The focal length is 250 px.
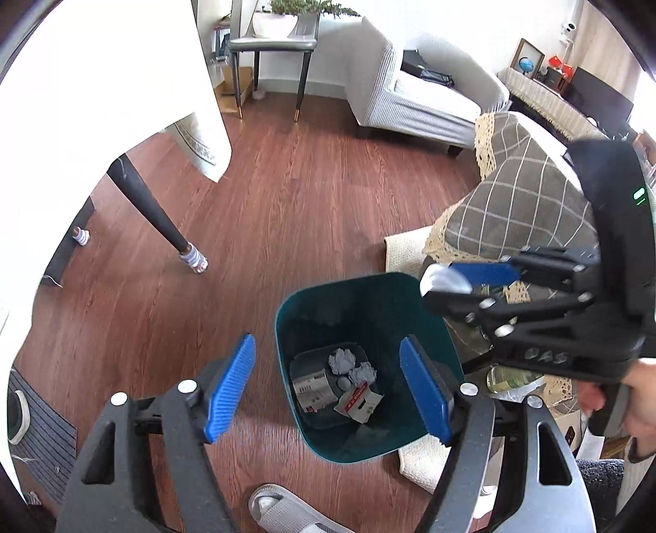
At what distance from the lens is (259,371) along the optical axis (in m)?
0.511

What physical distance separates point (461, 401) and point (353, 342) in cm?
49.5

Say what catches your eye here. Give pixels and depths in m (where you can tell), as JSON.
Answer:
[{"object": "teal bin", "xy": [349, 282], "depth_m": 0.326}, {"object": "bottle", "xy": [509, 377], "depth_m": 0.376}, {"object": "grey slipper", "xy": [287, 513]}]

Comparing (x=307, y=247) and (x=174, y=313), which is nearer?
(x=174, y=313)

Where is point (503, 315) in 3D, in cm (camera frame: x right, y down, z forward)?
(8.8, 2.2, 10.2)

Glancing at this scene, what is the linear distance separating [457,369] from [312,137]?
1.076 m

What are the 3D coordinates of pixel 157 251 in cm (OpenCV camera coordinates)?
(-49.0, -5.7, 61.6)

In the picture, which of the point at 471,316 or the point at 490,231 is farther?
the point at 490,231

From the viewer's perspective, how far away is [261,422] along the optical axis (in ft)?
1.485

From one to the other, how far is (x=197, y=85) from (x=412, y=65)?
113.5 centimetres

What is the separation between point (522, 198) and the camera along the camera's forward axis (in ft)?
0.696

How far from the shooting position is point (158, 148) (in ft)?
2.898

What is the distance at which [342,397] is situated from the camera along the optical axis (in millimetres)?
487

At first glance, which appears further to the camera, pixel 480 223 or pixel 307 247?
pixel 307 247

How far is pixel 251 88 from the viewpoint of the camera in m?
1.196

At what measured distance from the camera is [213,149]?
0.338 metres

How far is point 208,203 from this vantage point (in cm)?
73.6

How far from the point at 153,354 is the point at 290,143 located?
93.9cm
